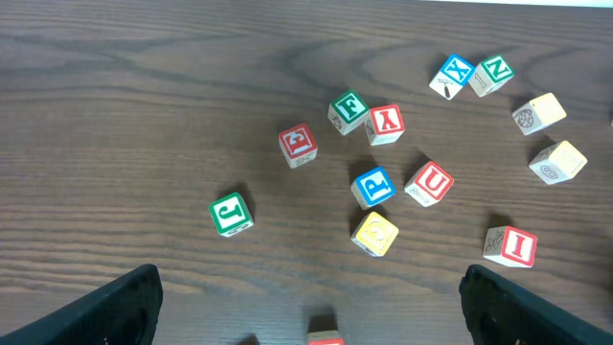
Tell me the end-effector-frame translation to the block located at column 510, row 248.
right: 18.6 cm, down: 11.6 cm, forward: 15.4 cm

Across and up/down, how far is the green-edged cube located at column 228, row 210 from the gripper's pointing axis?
left: 7.3 cm, down: 8.3 cm

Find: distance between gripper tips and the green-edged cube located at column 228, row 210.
approx. 20.2 cm

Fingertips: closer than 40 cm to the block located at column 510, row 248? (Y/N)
Y

